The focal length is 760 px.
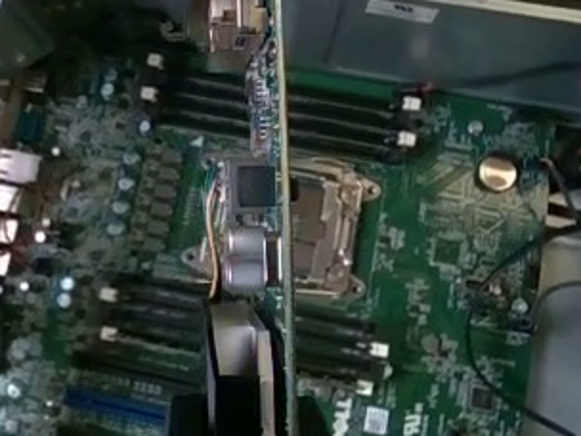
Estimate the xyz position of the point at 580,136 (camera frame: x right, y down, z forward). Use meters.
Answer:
(0.156, -0.045, 0.431)

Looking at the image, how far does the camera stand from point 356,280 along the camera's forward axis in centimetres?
43.1

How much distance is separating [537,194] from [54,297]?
279 mm

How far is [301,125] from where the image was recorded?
1.437 ft

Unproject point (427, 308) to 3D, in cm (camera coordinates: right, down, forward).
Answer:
(7.3, 4.9, 43.2)

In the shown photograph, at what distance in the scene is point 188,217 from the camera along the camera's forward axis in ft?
1.415

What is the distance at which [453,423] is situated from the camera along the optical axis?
1.399ft

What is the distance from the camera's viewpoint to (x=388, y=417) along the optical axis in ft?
1.396

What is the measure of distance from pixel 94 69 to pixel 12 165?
8.0cm

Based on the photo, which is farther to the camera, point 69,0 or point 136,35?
point 136,35

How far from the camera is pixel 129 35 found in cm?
42.8

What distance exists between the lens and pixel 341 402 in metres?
0.425

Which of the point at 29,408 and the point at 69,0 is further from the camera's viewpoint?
the point at 29,408

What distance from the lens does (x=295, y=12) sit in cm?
35.3

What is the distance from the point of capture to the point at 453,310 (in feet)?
1.418

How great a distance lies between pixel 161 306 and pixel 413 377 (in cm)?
14.2

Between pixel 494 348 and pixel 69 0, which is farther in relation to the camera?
pixel 494 348

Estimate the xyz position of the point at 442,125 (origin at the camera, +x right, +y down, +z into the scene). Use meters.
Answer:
(0.086, -0.054, 0.443)

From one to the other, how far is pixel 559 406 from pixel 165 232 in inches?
9.24

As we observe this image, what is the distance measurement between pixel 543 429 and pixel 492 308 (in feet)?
0.225

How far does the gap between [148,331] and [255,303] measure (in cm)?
28.7
